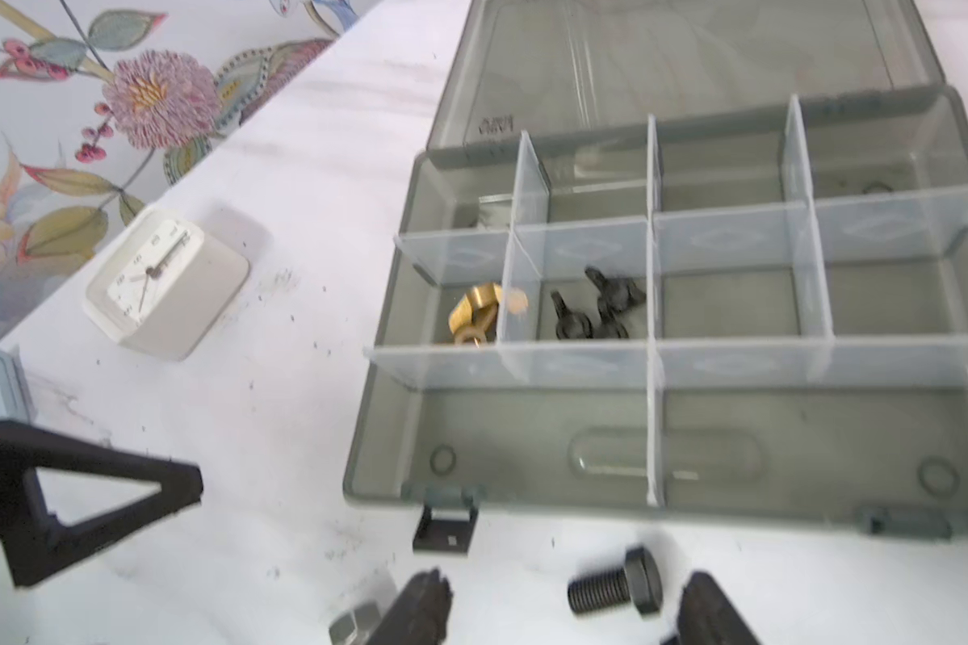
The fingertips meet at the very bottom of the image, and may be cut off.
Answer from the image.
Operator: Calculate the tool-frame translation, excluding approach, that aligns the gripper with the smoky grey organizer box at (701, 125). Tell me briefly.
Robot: Go 8.4 cm to the right and 3.0 cm up.
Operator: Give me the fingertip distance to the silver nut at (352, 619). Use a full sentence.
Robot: The distance separating the silver nut at (352, 619) from the fingertips is 21.3 cm.
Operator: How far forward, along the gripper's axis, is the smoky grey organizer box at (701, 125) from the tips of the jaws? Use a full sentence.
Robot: Ignoring sideways offset, the smoky grey organizer box at (701, 125) is ahead of the fingertips along the tool axis by 24.3 cm.
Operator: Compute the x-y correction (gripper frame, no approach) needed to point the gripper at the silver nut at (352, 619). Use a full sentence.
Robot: Move the gripper 9.4 cm to the left and 15.9 cm down.
